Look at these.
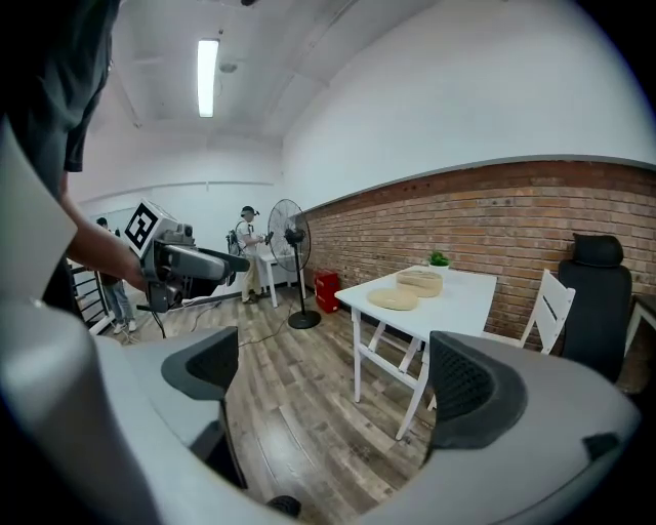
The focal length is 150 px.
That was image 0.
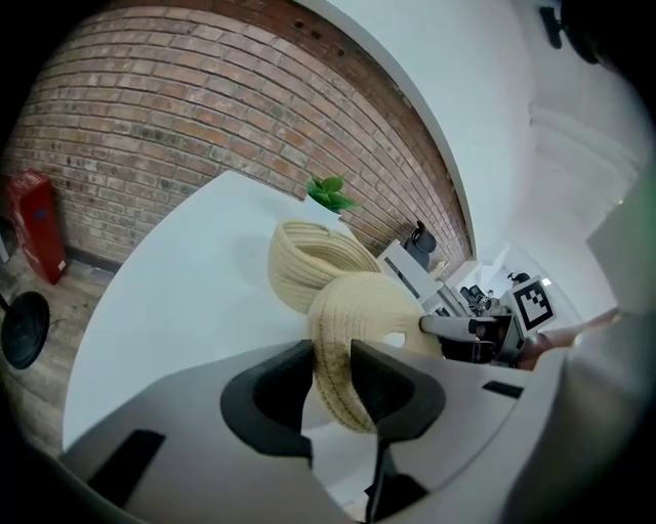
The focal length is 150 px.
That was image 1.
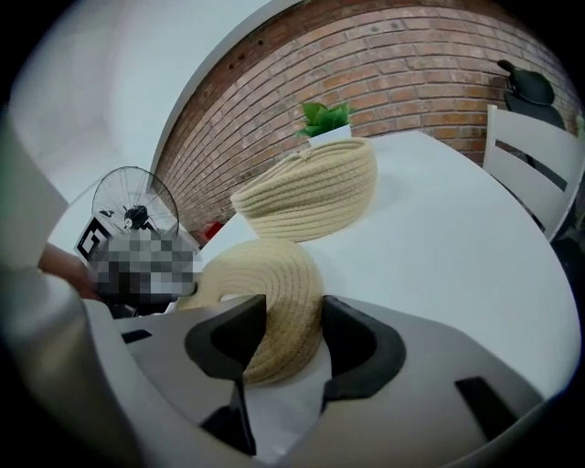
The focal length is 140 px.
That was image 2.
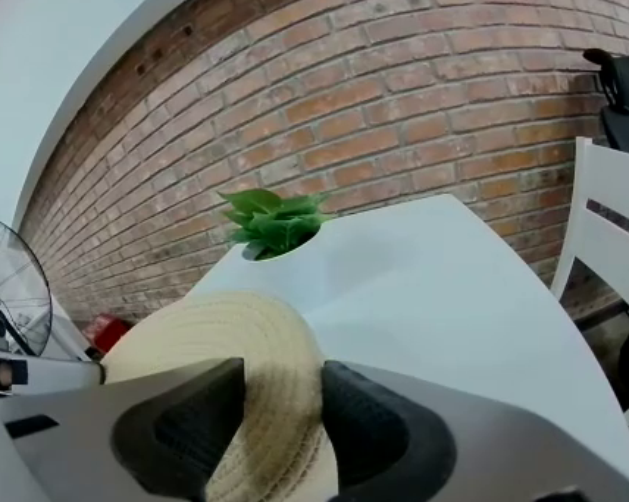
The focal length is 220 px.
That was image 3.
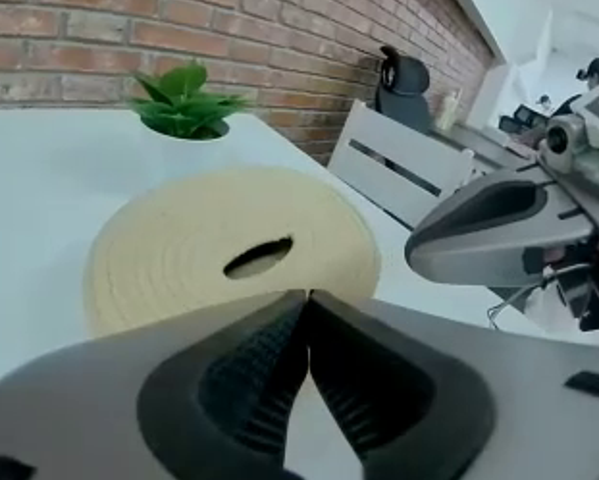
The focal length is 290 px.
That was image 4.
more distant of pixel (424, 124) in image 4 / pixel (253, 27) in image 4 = Pixel (424, 124) in image 4
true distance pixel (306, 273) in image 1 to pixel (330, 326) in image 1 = 0.09m
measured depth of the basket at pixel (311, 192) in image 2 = 0.15m
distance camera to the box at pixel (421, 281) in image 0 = 0.62m
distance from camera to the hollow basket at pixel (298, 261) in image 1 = 0.18m
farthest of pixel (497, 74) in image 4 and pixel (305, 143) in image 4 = Pixel (497, 74) in image 4
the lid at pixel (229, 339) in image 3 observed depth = 0.11m
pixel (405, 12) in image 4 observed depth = 0.88m
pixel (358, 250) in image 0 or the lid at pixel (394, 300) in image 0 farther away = Pixel (358, 250) in image 0
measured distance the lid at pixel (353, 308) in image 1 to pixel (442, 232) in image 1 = 1.62m
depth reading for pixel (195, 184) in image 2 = 1.18m
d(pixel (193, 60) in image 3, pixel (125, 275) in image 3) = 1.00m
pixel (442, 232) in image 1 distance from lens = 1.31m
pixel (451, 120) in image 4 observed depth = 1.46m
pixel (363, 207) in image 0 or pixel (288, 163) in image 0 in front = Pixel (363, 207) in image 0
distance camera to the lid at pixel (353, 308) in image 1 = 0.13m
